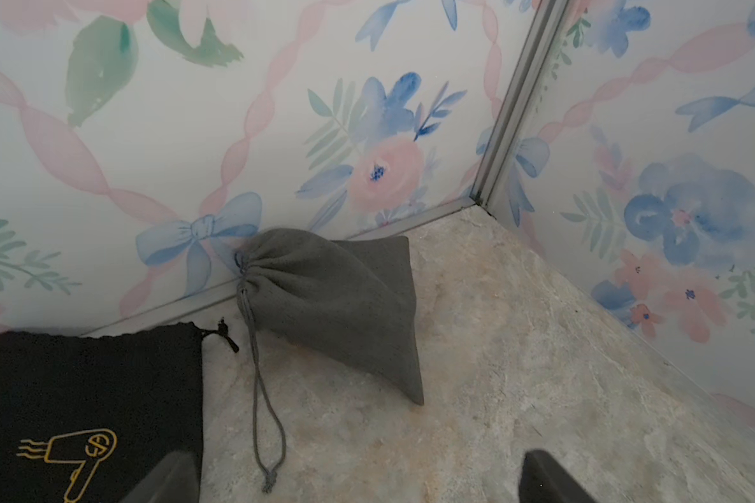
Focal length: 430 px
Trimming the image from the top edge downward, which of the grey pouch at x=334, y=300 or the flat black pouch at x=76, y=431 stays visible longer? Answer: the flat black pouch
If you had to nudge the flat black pouch at x=76, y=431 out of the gripper's reach, which direction, right or left, in the camera frame would you nudge it? Answer: left
Does a tool sliding straight from the flat black pouch at x=76, y=431 to the grey pouch at x=334, y=300 move toward the image's left edge? Answer: no
